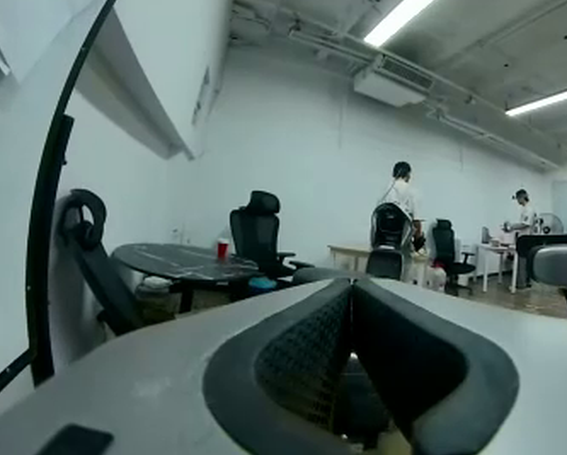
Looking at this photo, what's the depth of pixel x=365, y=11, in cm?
185.0
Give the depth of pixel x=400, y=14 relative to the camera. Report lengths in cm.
146.1
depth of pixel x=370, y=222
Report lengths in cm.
341.6
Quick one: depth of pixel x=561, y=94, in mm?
1758
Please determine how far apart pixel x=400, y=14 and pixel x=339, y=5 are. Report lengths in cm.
86.3
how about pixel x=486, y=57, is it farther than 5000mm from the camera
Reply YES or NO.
NO
